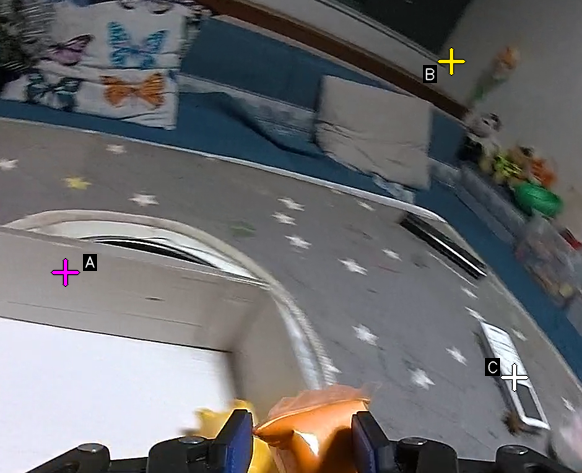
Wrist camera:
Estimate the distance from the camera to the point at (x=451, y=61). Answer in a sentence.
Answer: The point at (x=451, y=61) sits 9.5 ft from the camera.
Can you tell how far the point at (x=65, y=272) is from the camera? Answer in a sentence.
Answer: The camera depth at the point at (x=65, y=272) is 0.9 ft.
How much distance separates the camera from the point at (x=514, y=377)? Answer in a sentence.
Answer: The point at (x=514, y=377) appears at a camera distance of 1.5 ft.
